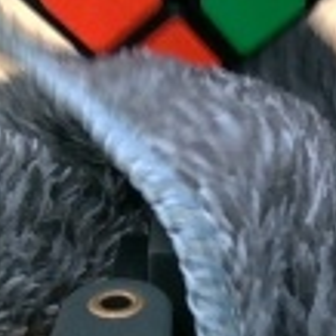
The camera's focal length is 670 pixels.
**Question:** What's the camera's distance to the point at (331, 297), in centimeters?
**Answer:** 8.2 cm

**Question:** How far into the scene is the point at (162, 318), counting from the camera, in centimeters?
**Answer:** 7.1 cm

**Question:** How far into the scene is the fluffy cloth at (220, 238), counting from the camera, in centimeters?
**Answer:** 7.8 cm

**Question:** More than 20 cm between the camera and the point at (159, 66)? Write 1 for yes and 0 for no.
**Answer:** 0

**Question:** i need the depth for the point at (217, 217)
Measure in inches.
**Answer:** 3.1 in

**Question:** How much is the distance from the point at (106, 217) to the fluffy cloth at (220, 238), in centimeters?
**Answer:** 3.7 cm

